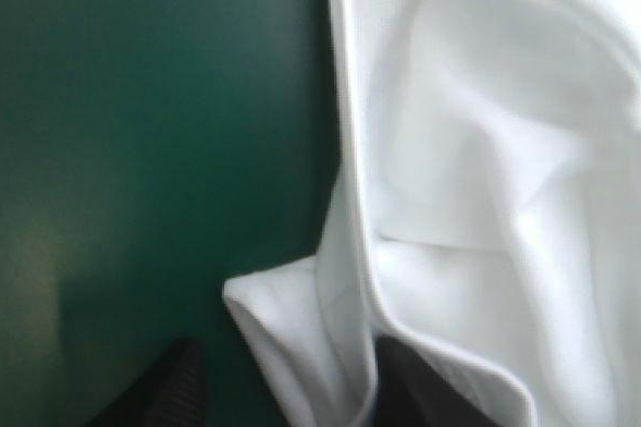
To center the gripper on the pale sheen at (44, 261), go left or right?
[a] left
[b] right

a

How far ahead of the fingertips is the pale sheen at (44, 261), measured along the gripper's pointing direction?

0.5 cm.

